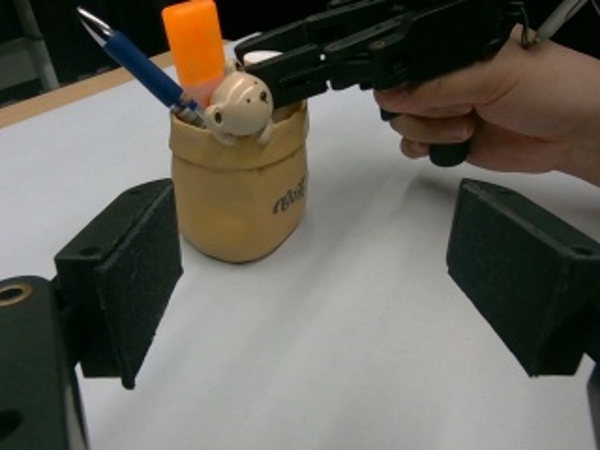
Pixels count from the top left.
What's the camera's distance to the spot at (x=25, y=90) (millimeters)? 1582 millimetres.
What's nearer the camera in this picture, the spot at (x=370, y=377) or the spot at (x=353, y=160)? The spot at (x=370, y=377).
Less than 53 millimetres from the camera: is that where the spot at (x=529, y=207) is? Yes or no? No.
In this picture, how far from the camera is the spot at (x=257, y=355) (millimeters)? 186 millimetres.
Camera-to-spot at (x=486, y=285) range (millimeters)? 96 millimetres.
